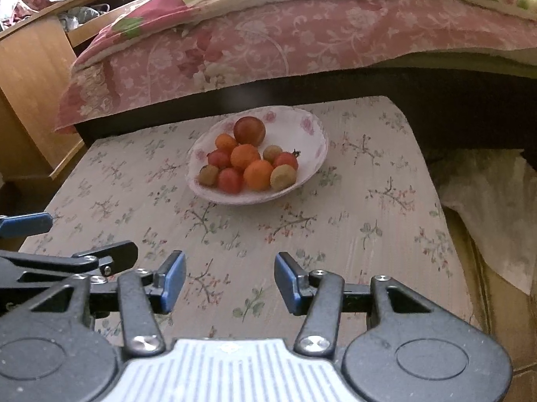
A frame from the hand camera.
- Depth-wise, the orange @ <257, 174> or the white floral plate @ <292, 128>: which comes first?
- The orange.
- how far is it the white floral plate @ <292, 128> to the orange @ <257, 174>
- 110 mm.
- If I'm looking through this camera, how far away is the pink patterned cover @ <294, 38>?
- 377 mm.
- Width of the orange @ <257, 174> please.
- 31 mm.
